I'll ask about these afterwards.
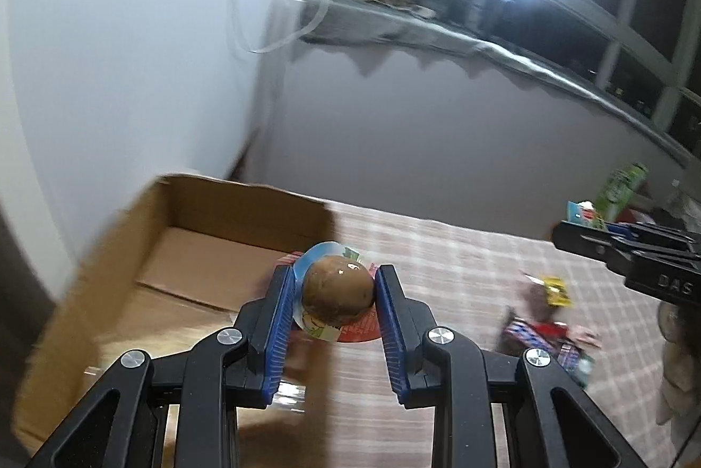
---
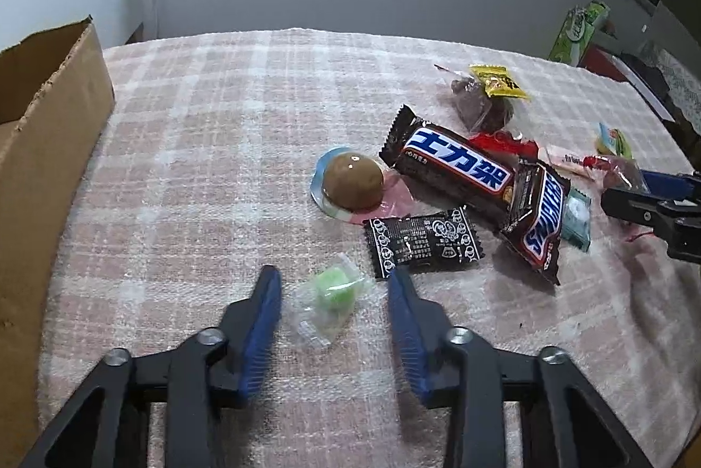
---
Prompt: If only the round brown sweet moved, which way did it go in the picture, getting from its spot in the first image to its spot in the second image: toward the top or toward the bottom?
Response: Toward the top.

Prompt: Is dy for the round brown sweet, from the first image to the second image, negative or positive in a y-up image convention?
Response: Positive.

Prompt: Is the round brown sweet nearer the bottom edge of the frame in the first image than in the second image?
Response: Yes.

